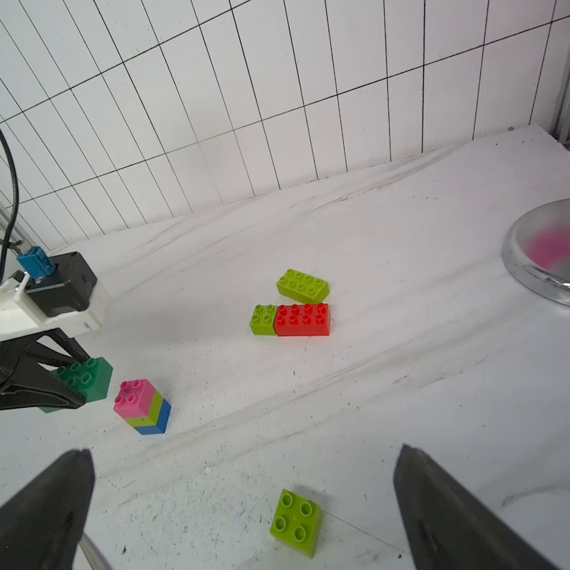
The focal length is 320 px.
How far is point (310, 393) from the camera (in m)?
0.338
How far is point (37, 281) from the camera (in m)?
0.209
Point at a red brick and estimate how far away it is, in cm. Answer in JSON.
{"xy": [302, 319], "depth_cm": 37.9}
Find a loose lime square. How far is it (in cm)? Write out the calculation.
Position in the image: (295, 522)
Edge pixels: (274, 516), (319, 531)
Apparent size = √((319 − 274)² + (531 − 516)²) = 47 px
Real size ≈ 3.4 cm
Depth = focal length × real size ÷ apparent size = 320 × 3.4 ÷ 47 = 23.1 cm
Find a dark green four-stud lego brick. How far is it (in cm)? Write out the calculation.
Position in the image: (87, 377)
Edge pixels: (80, 362), (91, 401)
Apparent size = √((91 − 80)² + (401 − 362)²) = 41 px
Real size ≈ 3.6 cm
Depth = focal length × real size ÷ apparent size = 320 × 3.6 ÷ 41 = 28.1 cm
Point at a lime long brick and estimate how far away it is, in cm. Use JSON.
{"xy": [302, 286], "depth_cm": 42.3}
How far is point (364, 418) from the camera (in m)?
0.302
